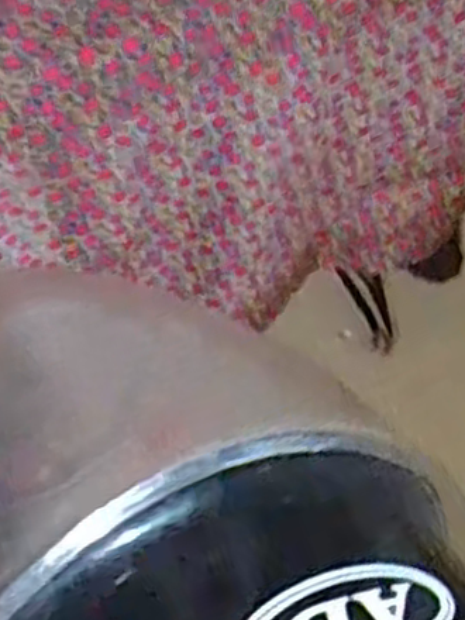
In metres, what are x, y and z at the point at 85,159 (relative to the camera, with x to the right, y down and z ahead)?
(-0.118, -0.121, 0.775)

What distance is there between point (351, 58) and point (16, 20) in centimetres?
28.4

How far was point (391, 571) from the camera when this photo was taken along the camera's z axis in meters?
0.262

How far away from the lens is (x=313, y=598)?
244 mm

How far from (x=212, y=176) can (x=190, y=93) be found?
0.381ft

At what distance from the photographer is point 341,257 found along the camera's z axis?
111.9 centimetres

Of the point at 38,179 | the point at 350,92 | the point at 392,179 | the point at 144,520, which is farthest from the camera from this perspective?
the point at 392,179

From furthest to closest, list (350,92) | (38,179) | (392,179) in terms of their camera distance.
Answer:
1. (392,179)
2. (350,92)
3. (38,179)

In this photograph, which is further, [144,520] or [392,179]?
[392,179]

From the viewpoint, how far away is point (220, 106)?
79.4cm

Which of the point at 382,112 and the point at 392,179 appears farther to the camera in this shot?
the point at 392,179

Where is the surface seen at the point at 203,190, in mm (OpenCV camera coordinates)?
(-27, -107, 880)

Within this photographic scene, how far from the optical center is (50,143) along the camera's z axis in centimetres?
75.1

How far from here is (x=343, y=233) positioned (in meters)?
1.071

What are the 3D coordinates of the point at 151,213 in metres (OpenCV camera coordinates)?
(-0.074, -0.088, 0.883)

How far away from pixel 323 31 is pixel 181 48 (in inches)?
5.01

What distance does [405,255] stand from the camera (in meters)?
1.139

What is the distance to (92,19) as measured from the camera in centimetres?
71.3

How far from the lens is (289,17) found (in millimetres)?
761

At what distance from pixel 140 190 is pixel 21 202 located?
0.100m

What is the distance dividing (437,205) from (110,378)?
0.756m

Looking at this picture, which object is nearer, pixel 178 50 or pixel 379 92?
pixel 178 50

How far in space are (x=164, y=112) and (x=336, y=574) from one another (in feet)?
1.897
